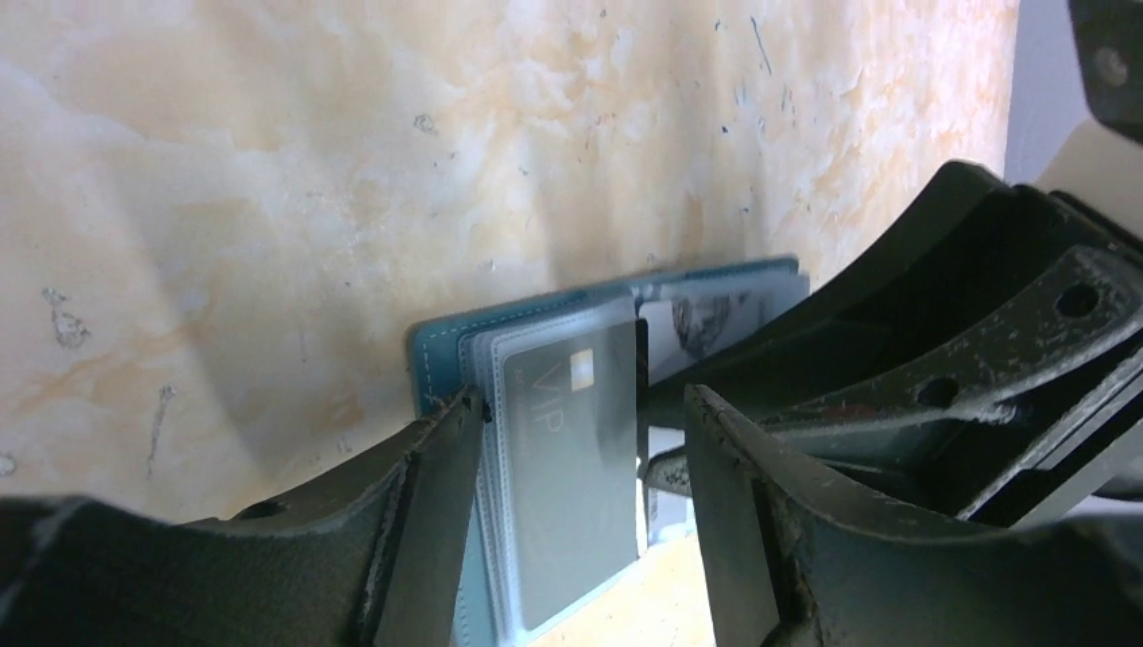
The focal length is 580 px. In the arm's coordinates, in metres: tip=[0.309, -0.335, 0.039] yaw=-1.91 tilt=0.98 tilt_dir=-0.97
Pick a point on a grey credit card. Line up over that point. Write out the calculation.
Grey credit card: pixel (569, 378)
Spot straight below the gripper: (547, 388)
Gap right in the picture ≈ 0.008 m
Gap up in the picture ≈ 0.003 m
Picture right, in the arm's axes = (cos(yaw), sin(yaw)) = (cos(-1.91), sin(-1.91)) = (-0.333, -0.943)
Picture up, in the arm's axes = (-sin(yaw), cos(yaw)) = (0.943, -0.333)
Move = gap right × picture right + gap up × picture up = 0.008 × (-0.333, -0.943) + 0.003 × (0.943, -0.333) = (0.000, -0.009) m
Goal = tip + move = (0.309, -0.335) + (0.000, -0.009) = (0.309, -0.344) m
Length of the move = √(0.000² + (-0.009)²) = 0.009 m
Lined up to begin with (within 0.02 m)? 0.009 < 0.02, so yes
